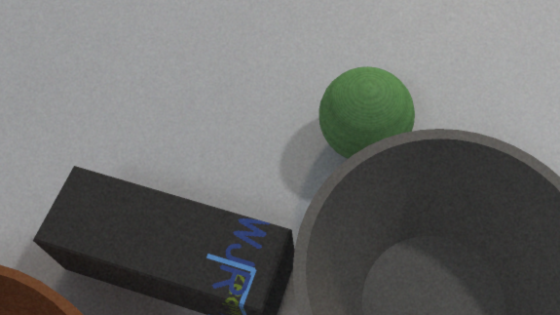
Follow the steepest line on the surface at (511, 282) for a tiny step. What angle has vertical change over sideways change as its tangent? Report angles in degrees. approx. 65°
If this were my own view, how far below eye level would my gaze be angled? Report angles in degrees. approx. 63°
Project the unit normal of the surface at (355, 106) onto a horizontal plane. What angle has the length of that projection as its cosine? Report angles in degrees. approx. 65°
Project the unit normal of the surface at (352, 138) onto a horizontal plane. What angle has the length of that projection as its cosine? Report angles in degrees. approx. 27°
